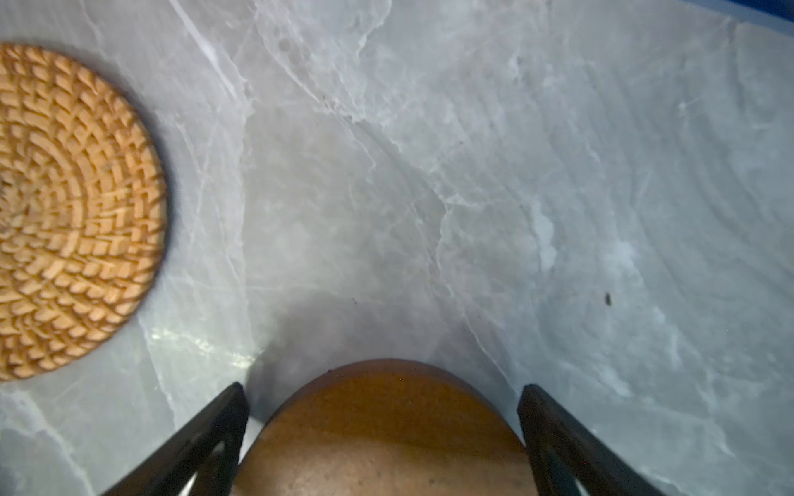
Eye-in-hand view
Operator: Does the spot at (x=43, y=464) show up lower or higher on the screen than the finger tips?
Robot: lower
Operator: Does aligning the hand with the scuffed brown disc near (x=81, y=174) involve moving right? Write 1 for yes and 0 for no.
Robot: 0
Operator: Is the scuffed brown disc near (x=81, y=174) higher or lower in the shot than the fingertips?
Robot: higher
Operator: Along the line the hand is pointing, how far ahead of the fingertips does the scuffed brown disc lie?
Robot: 0.035 meters
